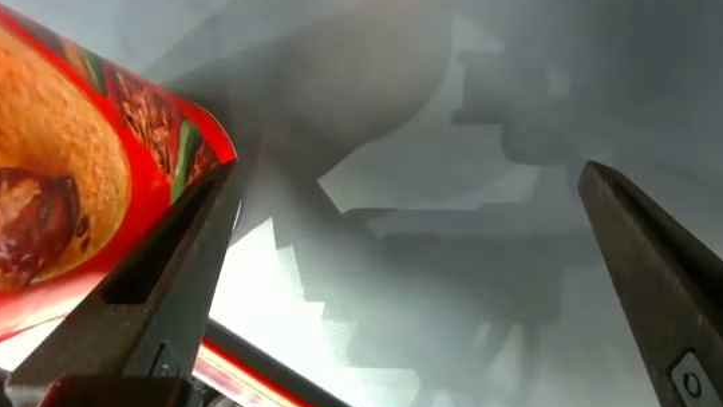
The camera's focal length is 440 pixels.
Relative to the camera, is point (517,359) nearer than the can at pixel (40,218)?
nope
